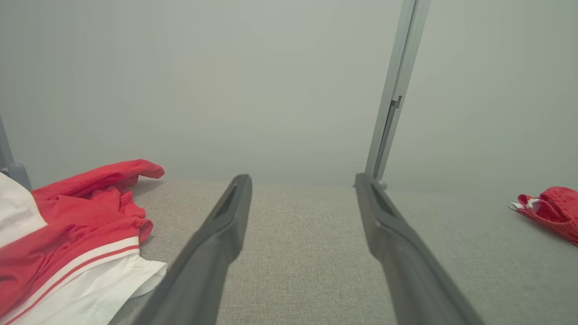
What is the direct line distance between the surface at x=386, y=224 and the surface at x=136, y=151? Tell me briefly.
Roughly 778 mm.
How far is the surface at x=136, y=151 from me, looking through this camera? Tell me briefly.
The surface at x=136, y=151 sits about 720 mm away.
Give the depth of the surface at x=245, y=85 relative to the camera. Tell me briefly.
Depth: 668 mm.
Roughly how far is the surface at x=183, y=285 from the surface at x=412, y=70 in the actual scene? Tell me briefly.
Roughly 761 mm in a straight line.
How much further from the lens than the surface at x=386, y=224 is the surface at x=412, y=70? Tell me briefly.
My estimate is 603 mm.
I'd like to know how much farther the surface at x=492, y=75 is than the surface at x=183, y=285 from where the camera is. Tell me briefly.
About 617 mm further away.
